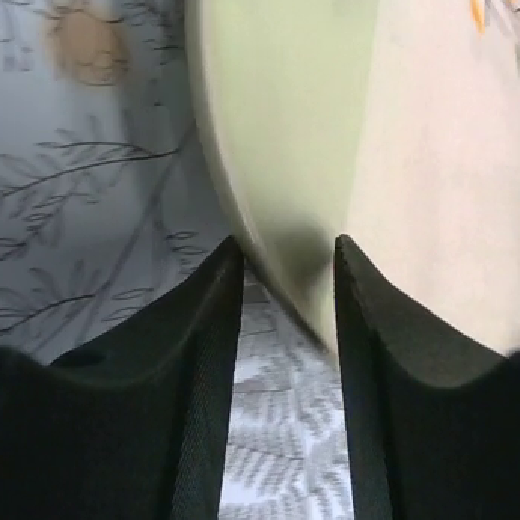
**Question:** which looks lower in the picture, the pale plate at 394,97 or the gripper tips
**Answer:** the gripper tips

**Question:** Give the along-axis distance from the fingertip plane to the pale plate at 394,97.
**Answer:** approximately 6.6 cm

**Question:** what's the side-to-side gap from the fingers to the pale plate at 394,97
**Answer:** 3.5 cm right

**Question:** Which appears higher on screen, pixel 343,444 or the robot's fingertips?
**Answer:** the robot's fingertips

